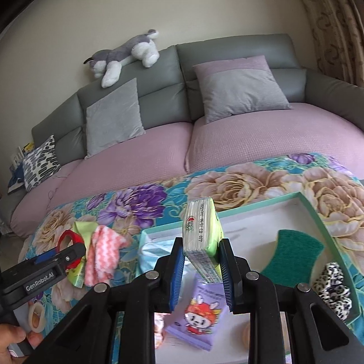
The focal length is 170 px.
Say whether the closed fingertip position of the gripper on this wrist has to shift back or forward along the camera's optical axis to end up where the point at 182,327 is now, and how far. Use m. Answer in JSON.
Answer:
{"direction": "forward", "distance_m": 0.032}

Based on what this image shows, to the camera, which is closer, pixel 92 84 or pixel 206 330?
pixel 206 330

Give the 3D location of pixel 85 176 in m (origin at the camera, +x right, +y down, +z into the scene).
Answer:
(-0.444, -0.035, 0.703)

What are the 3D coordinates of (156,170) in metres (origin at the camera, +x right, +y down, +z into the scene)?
(-0.082, -0.036, 0.544)

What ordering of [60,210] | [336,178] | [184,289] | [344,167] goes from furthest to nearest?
[60,210] > [344,167] > [336,178] > [184,289]

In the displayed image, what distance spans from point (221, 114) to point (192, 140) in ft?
0.58

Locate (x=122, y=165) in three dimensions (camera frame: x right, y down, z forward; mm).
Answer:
(-232, -69, 639)

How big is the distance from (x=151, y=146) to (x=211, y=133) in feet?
0.81

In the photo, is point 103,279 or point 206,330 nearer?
point 206,330

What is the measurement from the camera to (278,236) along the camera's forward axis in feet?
0.66

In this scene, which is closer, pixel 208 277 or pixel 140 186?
pixel 208 277

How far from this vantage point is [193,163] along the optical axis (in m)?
0.54

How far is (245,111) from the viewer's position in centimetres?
67.8

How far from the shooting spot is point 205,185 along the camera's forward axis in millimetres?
389

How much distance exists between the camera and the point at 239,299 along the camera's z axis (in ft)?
0.19

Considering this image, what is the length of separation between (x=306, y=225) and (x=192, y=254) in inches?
8.94

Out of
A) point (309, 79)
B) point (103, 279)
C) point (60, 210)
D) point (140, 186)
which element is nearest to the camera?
point (103, 279)

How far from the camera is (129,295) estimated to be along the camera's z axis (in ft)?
0.20

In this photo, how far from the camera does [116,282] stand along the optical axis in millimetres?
257

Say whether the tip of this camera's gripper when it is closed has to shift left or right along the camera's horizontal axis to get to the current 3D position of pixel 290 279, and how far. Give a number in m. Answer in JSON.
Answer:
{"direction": "right", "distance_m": 0.112}

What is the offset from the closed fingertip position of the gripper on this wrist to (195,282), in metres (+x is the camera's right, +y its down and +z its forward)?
(0.001, 0.087, 0.077)

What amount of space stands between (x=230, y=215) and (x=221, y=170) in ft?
0.56

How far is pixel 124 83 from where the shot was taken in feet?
3.00

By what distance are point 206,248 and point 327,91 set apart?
3.363 feet

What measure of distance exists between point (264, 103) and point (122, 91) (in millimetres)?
769

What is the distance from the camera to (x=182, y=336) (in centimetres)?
14.9

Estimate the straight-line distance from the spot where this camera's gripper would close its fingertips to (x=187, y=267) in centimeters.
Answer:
14.1
